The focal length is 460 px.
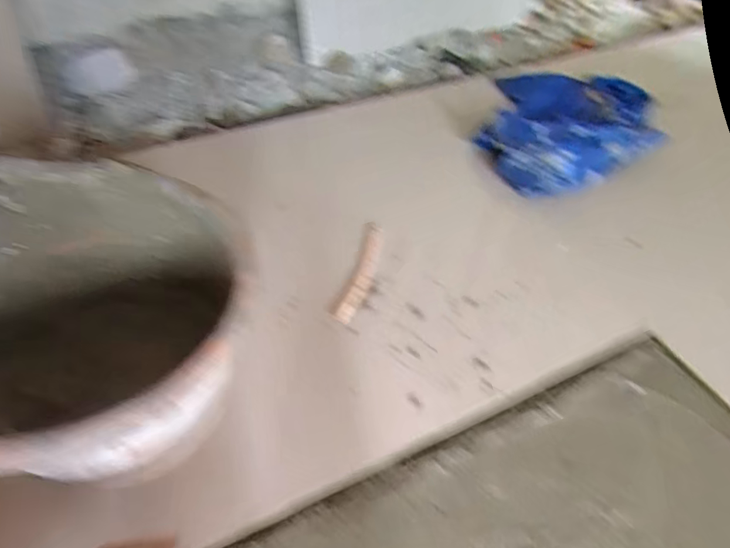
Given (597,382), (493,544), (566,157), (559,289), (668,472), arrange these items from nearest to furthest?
(493,544) → (668,472) → (597,382) → (559,289) → (566,157)

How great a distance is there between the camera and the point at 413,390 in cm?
49.5

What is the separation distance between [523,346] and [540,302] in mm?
76

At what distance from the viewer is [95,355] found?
46.2cm

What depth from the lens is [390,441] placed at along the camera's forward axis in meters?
0.467

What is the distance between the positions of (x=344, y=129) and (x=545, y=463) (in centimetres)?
63.5

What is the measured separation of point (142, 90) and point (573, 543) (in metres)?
1.074

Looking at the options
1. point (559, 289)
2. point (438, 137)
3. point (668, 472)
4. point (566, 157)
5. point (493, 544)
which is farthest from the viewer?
point (438, 137)

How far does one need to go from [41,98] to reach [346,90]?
58.9 cm

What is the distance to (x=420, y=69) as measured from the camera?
3.244ft

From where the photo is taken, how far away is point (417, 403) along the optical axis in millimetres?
487

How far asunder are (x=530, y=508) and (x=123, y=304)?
1.486ft

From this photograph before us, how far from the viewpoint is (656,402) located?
0.504 meters

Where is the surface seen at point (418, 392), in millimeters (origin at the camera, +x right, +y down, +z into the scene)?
(57, 127, 495)

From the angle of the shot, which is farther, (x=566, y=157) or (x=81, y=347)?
(x=566, y=157)

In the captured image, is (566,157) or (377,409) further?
(566,157)

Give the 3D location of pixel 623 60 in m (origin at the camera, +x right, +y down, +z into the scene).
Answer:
(0.590, -0.487, 1.051)

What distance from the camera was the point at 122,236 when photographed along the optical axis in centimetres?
44.3

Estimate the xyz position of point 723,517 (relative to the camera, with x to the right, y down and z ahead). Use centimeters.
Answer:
(33.3, 22.6, 42.8)

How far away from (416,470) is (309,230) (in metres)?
0.558

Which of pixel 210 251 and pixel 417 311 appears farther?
pixel 417 311

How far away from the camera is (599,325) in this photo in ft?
1.868

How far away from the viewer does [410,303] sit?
1.858 ft
